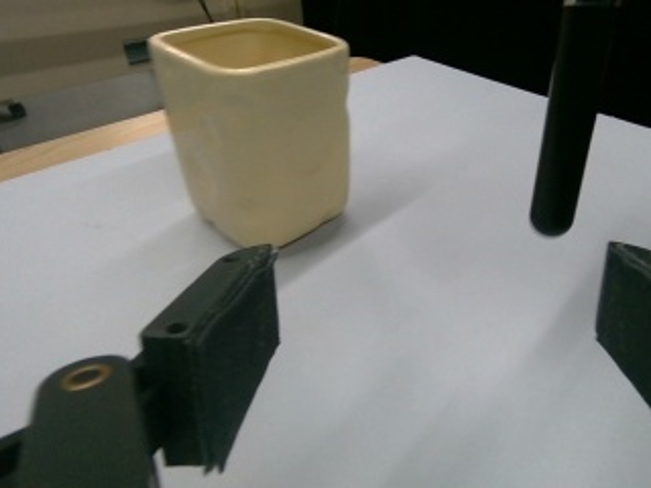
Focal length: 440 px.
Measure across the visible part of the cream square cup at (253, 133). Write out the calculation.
Actual size ≈ 9.5 cm
Opposite edges: (176, 145), (347, 119)
Size in the image = √((347 − 176)² + (145 − 119)²) = 173 px
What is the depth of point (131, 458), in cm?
4.7
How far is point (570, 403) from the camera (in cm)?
19.8
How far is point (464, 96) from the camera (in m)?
0.497
